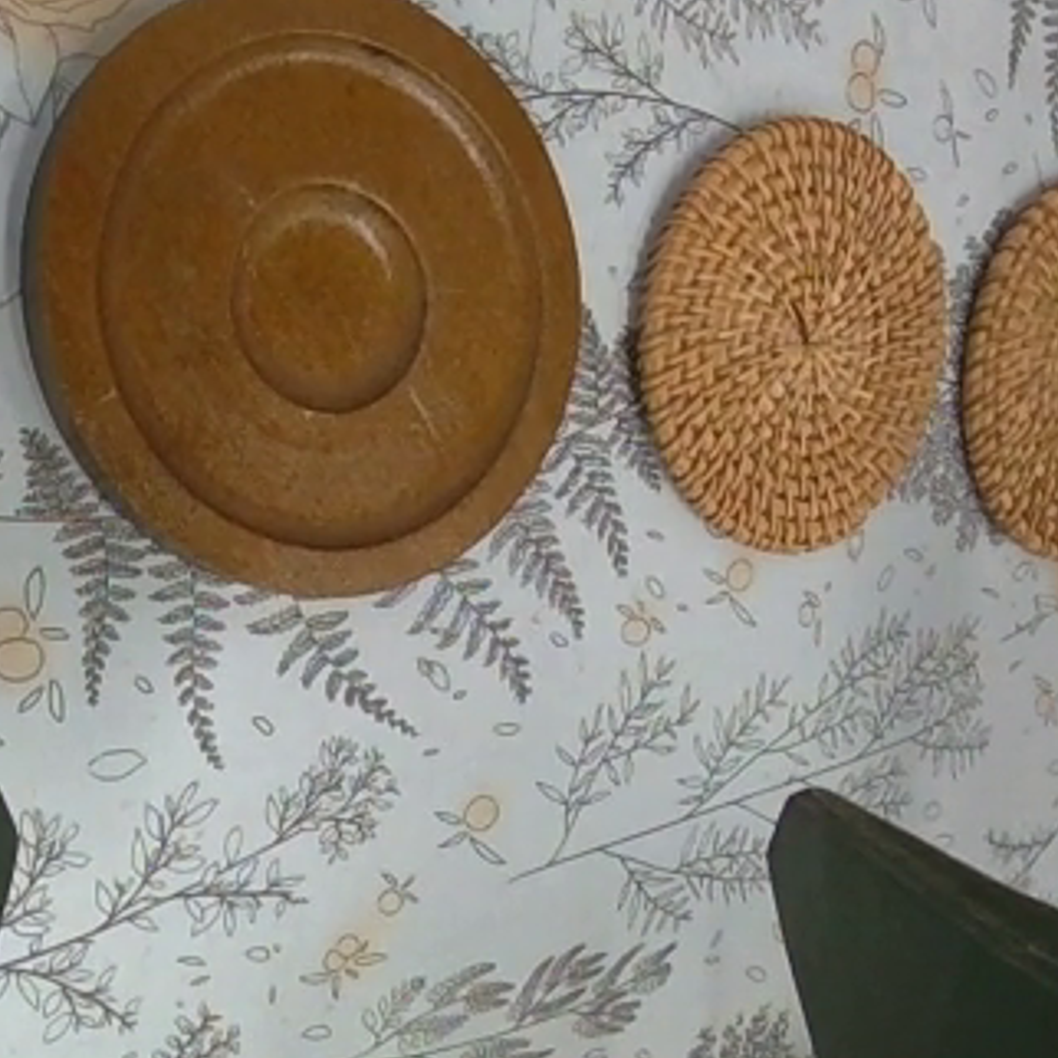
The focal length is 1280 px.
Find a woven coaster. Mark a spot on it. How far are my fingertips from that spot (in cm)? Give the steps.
Where the fingertips would meet: at (386, 813), depth ≈ 14.9 cm
Woven coaster: at (793, 297), depth ≈ 29.4 cm
Ahead = object depth − fingertip depth = 29.4 − 14.9 = 14.5 cm
Right of the fingertips ≈ 9.0 cm
Down from the fingertips ≈ -10.1 cm
Straight-line distance = √(ahead² + right² + down²) = √(14.5² + 9.0² + (-10.1)²) = 19.8 cm
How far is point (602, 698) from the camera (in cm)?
29.0
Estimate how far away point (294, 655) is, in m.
0.248
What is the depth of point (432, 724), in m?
0.267
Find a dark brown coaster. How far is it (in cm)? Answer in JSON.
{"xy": [303, 271], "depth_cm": 23.1}
